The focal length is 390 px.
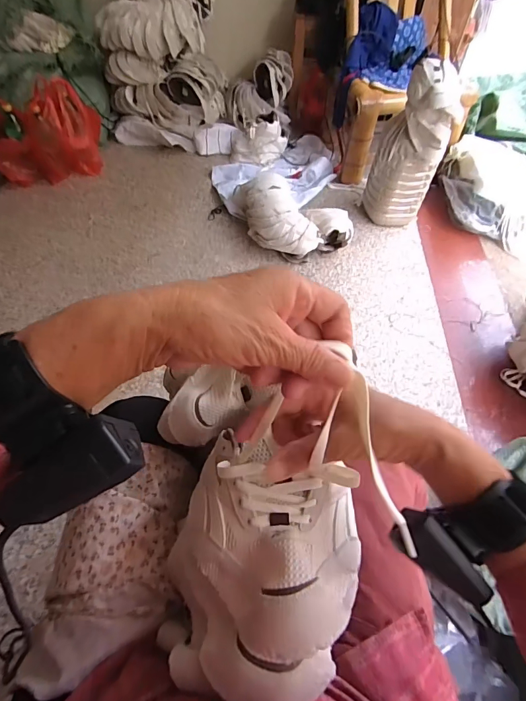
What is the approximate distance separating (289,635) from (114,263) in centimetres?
116.8

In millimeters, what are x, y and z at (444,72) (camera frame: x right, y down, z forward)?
(503, -772, 1077)

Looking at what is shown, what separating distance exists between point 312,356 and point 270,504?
15.1 cm

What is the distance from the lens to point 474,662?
0.597 m

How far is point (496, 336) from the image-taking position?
1114 mm

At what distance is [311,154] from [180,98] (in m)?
0.614

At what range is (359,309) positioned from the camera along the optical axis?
1152 mm

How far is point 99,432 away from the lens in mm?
185

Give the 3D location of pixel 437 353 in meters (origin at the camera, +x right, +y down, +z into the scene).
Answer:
(0.486, 0.008, 1.081)

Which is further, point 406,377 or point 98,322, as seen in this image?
point 406,377

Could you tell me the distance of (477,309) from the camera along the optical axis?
1.192 meters

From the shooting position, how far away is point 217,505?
1.073ft

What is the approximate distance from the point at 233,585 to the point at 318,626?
0.258 feet

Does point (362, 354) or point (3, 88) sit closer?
point (362, 354)

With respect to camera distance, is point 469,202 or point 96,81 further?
point 96,81

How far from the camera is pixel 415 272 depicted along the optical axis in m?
1.265

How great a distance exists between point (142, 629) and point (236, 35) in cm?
223.7

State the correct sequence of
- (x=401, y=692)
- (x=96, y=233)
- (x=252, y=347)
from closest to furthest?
(x=252, y=347) → (x=401, y=692) → (x=96, y=233)

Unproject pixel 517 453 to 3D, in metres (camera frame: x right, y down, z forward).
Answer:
(0.497, 0.201, 0.761)

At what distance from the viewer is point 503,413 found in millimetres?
977

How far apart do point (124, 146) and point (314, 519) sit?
5.605 feet

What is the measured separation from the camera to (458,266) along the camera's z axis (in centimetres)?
133.4

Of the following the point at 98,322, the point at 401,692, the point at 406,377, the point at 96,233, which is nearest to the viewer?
the point at 98,322
